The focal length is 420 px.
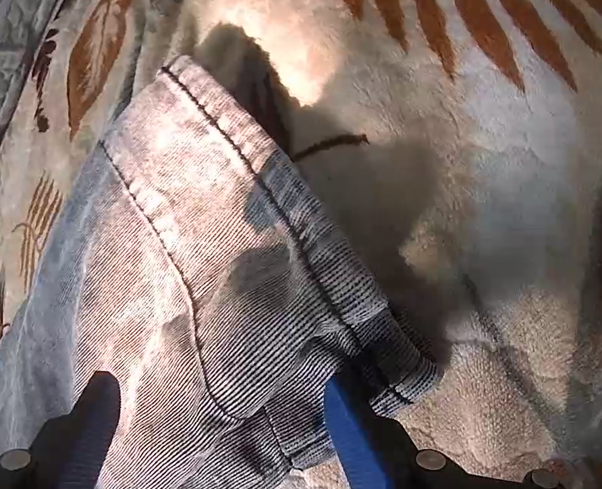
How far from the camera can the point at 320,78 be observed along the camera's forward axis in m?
0.16

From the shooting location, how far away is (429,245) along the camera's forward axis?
131mm

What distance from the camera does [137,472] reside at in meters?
0.16

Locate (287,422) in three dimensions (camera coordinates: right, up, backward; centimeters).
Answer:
(-0.3, -6.1, -13.5)

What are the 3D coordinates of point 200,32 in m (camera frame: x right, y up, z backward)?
(-0.055, 0.129, -0.223)

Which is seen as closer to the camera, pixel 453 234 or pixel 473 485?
pixel 473 485

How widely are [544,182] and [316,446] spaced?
115 mm

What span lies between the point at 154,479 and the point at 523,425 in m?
0.15

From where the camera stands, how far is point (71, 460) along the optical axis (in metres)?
0.07

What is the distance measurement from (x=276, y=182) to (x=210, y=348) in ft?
0.21

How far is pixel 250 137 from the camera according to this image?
15.7 centimetres

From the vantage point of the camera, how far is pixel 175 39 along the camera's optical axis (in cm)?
23.0

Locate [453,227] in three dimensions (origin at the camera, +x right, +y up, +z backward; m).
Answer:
(0.049, 0.006, -0.128)

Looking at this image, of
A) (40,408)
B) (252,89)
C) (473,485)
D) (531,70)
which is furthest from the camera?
(40,408)

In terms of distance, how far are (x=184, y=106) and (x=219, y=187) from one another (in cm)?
4.7

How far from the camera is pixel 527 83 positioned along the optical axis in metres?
0.12

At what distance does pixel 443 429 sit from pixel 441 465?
0.05 meters

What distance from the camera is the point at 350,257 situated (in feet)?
0.42

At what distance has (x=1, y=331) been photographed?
343 millimetres

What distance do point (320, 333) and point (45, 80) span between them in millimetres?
424

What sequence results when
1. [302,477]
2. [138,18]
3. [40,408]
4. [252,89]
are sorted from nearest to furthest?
[302,477]
[252,89]
[40,408]
[138,18]

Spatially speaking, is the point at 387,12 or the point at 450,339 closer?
the point at 450,339
